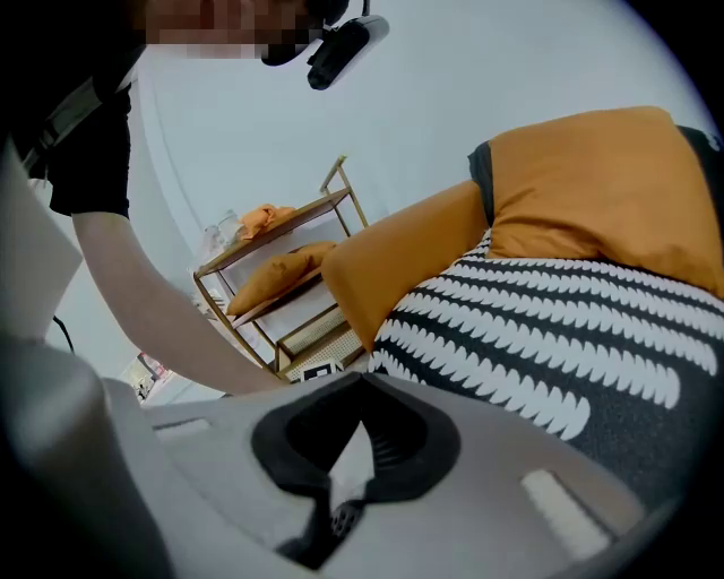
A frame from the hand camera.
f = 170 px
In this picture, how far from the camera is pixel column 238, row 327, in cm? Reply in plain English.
The distance from the camera to pixel column 238, row 327 is 51.7 centimetres.

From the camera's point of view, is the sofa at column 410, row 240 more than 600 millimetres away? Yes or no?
no

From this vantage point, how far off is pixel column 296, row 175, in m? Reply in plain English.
From the lens, pixel column 296, row 175 is about 0.800 metres away.

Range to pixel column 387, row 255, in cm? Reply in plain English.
Pixel column 387, row 255 has a depth from the camera of 31.0 centimetres.

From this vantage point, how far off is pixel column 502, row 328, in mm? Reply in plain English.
Pixel column 502, row 328 lies at roughly 189 millimetres from the camera.

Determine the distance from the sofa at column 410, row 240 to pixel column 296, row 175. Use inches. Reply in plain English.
distance from the sofa at column 410, row 240 to pixel column 296, row 175 is roughly 32.7 inches

